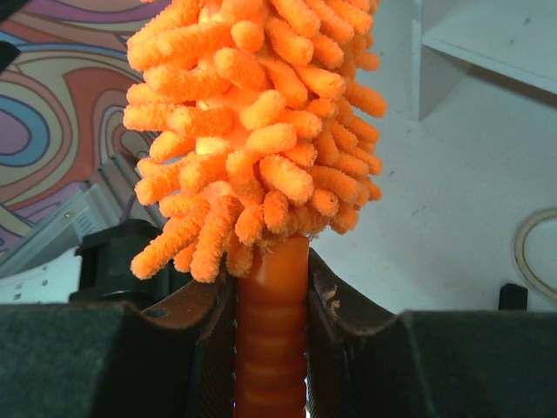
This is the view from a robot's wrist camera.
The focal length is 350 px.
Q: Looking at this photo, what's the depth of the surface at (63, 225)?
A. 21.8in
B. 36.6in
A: A
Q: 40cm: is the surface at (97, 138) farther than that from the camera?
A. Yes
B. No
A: A
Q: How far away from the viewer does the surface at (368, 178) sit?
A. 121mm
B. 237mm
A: A
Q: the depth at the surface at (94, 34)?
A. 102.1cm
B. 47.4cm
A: B
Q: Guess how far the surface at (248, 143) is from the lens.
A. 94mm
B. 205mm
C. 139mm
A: A
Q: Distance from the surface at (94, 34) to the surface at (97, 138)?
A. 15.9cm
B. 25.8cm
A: A
